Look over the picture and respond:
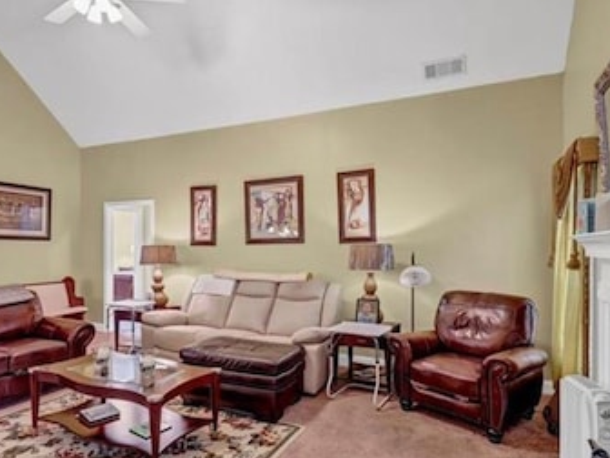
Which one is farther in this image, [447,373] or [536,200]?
[536,200]

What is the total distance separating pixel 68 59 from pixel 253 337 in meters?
4.21

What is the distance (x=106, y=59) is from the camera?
5.46m

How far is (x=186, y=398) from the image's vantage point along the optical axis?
12.4ft

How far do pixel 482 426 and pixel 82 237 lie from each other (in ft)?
20.3

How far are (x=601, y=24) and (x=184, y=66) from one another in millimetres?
3982

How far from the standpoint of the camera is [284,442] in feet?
9.98

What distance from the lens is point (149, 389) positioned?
270 centimetres

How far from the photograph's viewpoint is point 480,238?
14.9 feet

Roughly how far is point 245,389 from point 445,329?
1.74 meters

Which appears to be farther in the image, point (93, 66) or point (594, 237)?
point (93, 66)

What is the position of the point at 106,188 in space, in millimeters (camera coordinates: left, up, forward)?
(3043, 610, 6794)

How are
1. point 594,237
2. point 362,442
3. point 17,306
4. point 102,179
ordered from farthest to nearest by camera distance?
1. point 102,179
2. point 17,306
3. point 362,442
4. point 594,237

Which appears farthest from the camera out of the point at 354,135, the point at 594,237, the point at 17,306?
the point at 354,135

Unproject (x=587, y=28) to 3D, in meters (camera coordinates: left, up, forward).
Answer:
(-2.01, 1.43, 3.43)

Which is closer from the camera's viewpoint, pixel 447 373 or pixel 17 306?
pixel 447 373

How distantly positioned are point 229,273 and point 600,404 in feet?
12.9

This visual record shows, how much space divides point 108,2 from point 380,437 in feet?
12.0

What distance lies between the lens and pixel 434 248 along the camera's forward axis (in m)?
4.71

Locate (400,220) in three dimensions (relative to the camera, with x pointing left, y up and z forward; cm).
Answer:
(-98, 8, 487)

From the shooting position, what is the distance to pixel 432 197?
15.5 feet

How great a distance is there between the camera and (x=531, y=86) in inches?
172

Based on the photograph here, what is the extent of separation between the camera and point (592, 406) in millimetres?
2226
